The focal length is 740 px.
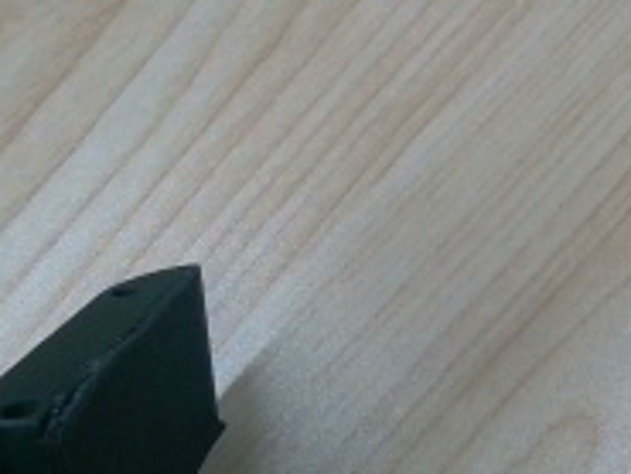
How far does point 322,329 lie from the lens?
0.109m

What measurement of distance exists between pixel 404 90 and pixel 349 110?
1.0 cm

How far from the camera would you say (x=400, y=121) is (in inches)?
4.98

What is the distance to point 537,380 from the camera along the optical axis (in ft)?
0.327

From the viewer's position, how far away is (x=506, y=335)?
10.4 centimetres

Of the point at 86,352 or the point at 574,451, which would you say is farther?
the point at 574,451

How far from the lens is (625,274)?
0.348 feet

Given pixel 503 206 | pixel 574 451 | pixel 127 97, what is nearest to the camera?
pixel 574 451

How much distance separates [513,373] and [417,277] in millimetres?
21

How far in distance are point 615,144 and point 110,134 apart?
0.084 meters

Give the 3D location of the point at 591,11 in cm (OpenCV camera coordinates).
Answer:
(5.1, -4.2, 13.4)

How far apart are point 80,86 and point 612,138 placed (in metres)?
0.092

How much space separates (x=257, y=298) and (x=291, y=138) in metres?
0.030

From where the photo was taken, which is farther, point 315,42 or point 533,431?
point 315,42

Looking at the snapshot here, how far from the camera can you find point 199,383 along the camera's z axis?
0.088m

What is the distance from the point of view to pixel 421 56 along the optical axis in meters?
0.133

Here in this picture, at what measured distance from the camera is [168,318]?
0.082 metres

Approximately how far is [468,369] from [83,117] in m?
0.079

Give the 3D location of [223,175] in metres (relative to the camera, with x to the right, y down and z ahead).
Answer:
(-0.014, -0.010, 0.126)

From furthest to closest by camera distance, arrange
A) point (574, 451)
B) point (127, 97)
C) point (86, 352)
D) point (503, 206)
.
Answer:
point (127, 97), point (503, 206), point (574, 451), point (86, 352)

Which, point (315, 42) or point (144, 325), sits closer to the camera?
point (144, 325)

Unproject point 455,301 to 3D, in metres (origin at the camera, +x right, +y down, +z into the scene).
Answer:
(0.021, 0.010, 0.108)

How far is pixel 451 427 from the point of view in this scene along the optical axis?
98mm
